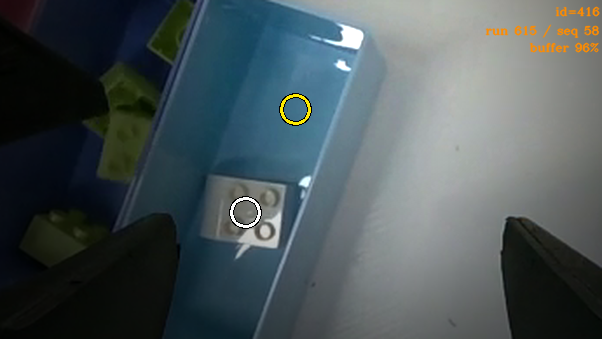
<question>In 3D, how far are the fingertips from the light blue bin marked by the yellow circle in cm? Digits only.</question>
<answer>21</answer>
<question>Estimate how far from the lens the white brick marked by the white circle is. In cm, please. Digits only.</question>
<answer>33</answer>
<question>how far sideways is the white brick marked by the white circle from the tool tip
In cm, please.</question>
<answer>5 to the left</answer>
